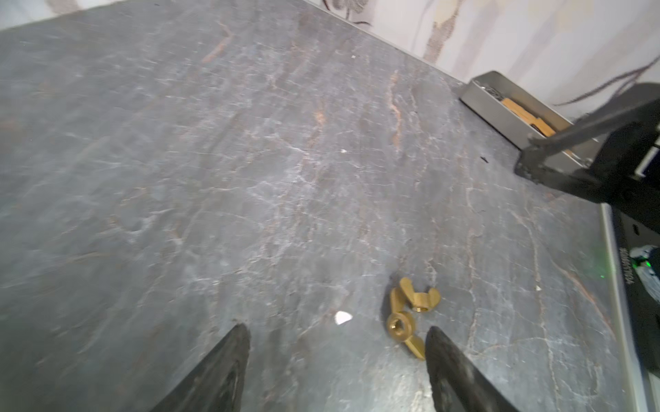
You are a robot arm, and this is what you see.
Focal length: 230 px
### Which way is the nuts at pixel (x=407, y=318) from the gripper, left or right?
right

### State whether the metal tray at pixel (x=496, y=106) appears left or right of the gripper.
right

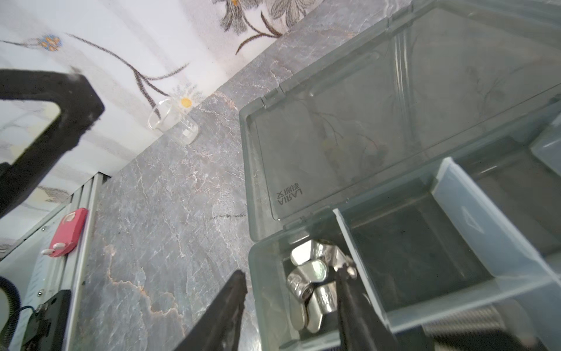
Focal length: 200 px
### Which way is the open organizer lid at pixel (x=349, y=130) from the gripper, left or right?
right

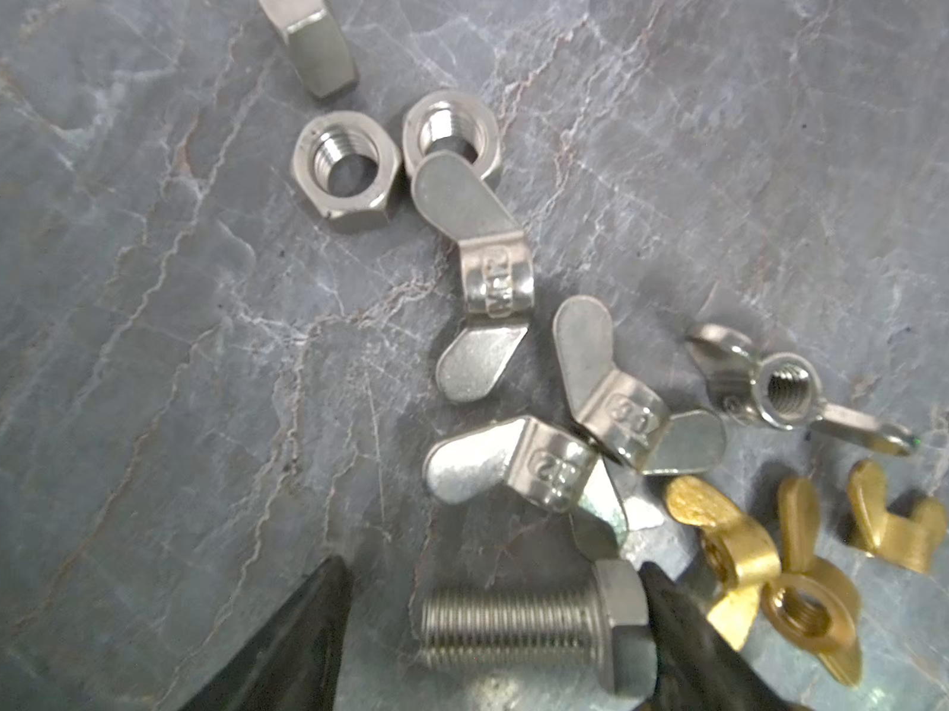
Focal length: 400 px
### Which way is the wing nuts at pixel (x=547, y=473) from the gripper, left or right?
right

